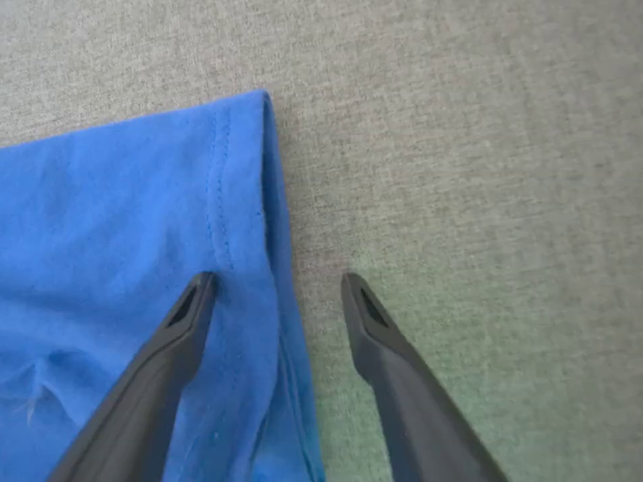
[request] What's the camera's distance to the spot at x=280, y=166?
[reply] Estimated at 10.7 cm.
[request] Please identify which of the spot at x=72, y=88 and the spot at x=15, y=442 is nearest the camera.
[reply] The spot at x=15, y=442, by the look of it.
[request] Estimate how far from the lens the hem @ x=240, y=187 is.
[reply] Approximately 9.7 cm.
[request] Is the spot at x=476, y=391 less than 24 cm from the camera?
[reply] Yep
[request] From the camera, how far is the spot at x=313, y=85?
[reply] Roughly 11.8 cm from the viewpoint.
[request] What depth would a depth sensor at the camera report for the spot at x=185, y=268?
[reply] Maybe 10.3 cm.
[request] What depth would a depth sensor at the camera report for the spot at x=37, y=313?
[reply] Estimated at 9.9 cm.
